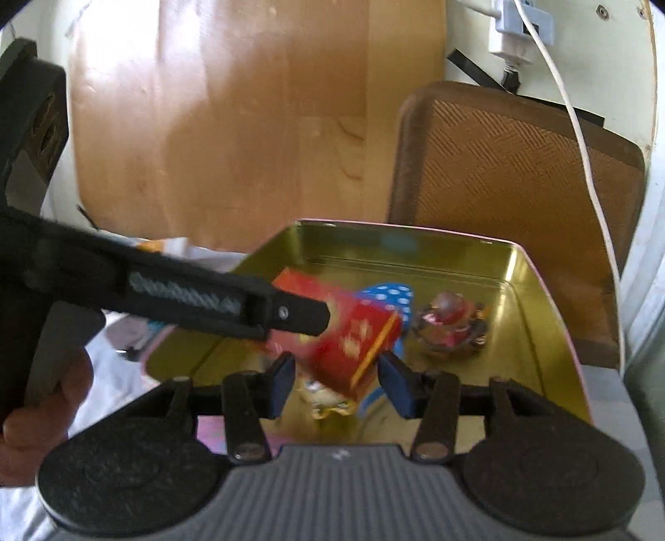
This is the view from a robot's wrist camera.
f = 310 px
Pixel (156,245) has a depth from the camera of 38.5 cm.
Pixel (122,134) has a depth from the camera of 40.3 cm.
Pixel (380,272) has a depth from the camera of 39.6 cm.
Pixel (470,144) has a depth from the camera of 29.4 cm.
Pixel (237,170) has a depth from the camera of 39.9 cm.
